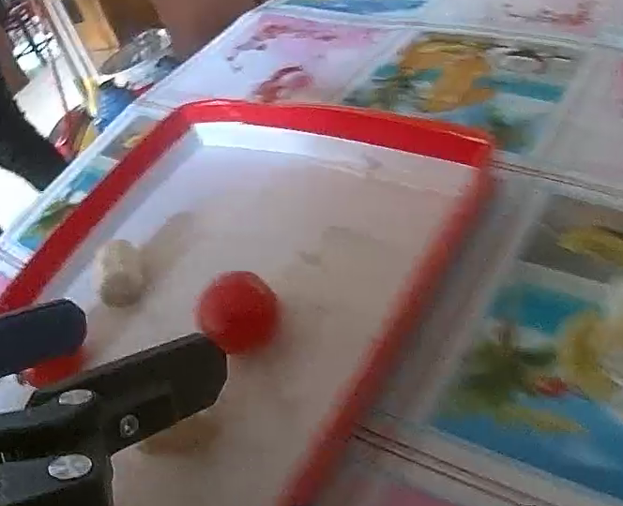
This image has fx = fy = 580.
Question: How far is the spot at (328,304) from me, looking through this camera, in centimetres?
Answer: 23.1 centimetres

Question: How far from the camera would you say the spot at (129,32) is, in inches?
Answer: 80.4 inches

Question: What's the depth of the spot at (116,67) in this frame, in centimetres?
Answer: 184.9 centimetres

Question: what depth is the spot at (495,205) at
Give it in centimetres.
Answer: 24.7 centimetres

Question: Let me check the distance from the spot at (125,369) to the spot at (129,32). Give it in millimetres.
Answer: 2228 millimetres

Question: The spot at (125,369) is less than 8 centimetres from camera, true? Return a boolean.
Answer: false

